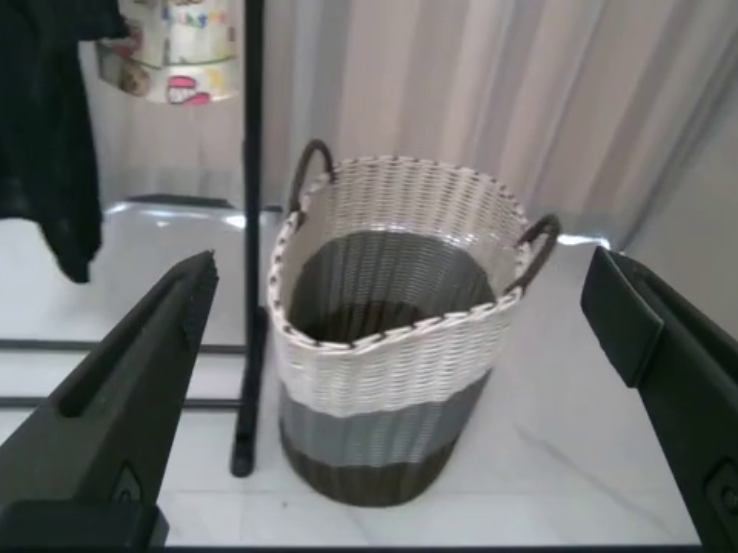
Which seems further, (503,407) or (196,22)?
(503,407)

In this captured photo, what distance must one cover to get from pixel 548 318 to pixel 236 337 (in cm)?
78.3

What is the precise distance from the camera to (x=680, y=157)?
1.46m

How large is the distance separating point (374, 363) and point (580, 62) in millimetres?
1150

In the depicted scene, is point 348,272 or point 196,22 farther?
point 348,272

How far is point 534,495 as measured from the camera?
2.835 ft

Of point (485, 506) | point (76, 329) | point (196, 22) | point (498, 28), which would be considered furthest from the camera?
point (498, 28)

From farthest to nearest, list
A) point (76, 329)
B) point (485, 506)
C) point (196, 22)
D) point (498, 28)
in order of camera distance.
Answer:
1. point (498, 28)
2. point (76, 329)
3. point (485, 506)
4. point (196, 22)

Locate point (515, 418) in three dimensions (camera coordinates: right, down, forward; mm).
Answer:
(295, 286, 998)

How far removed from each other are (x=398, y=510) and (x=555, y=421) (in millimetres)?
397

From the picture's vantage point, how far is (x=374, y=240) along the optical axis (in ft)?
3.00

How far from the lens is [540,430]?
3.220 feet

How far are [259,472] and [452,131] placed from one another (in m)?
1.02

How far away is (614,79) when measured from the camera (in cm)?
135.8

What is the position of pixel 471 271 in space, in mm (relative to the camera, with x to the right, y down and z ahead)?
(187, -9, 912)

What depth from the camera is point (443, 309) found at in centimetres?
97.5

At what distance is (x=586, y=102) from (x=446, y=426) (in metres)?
1.10

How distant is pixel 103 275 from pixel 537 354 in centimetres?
103.5

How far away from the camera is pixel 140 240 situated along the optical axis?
1.30m

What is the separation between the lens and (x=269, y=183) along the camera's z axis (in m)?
1.45

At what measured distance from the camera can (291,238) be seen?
0.60 meters

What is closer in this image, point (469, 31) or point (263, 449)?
point (263, 449)

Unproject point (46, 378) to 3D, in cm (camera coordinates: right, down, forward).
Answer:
(-59.4, 18.9, 90.4)
